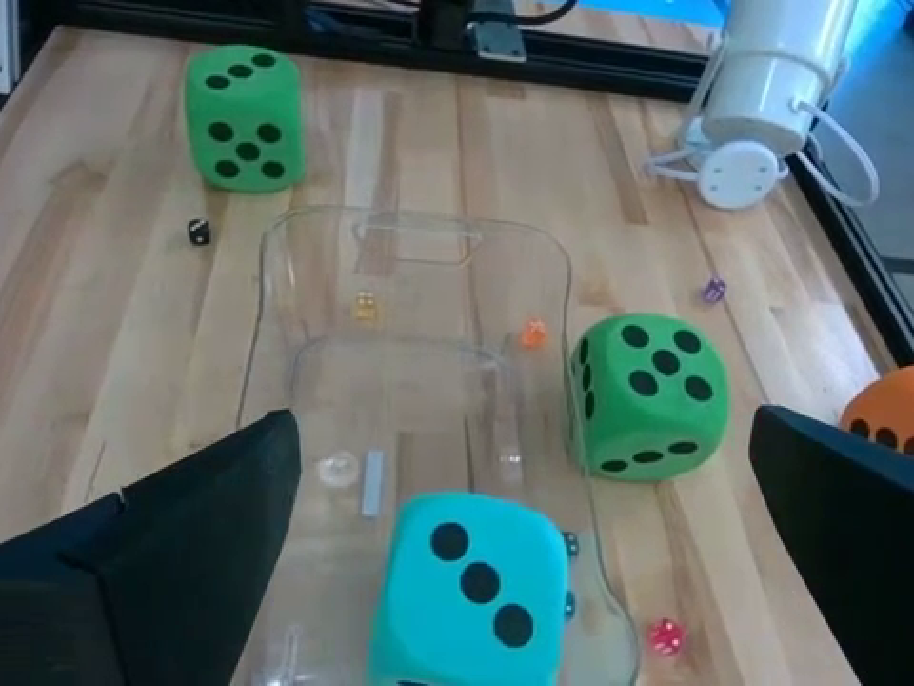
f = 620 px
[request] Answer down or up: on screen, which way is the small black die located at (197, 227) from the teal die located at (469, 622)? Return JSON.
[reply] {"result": "up"}
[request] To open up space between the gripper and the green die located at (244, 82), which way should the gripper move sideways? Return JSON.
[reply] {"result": "right"}
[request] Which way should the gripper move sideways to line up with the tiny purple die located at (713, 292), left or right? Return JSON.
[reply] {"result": "right"}
